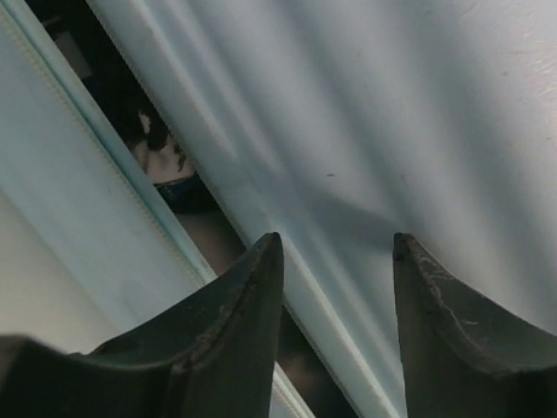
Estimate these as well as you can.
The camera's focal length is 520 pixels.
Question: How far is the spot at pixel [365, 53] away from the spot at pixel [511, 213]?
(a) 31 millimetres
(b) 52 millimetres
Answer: (b) 52 millimetres

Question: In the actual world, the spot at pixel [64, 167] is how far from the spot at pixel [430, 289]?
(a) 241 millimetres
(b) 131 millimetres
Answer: (b) 131 millimetres

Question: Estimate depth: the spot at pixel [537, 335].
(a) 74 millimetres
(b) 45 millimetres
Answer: (a) 74 millimetres

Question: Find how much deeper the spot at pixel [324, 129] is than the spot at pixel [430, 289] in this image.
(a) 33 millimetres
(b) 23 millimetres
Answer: (a) 33 millimetres

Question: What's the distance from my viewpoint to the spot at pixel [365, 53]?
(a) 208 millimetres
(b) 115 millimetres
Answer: (b) 115 millimetres

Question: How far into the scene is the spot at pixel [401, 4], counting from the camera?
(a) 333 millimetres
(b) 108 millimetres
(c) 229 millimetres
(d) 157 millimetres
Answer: (b) 108 millimetres

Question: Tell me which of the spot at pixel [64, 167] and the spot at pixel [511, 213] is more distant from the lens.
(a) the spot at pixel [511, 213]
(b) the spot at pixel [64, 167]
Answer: (b) the spot at pixel [64, 167]

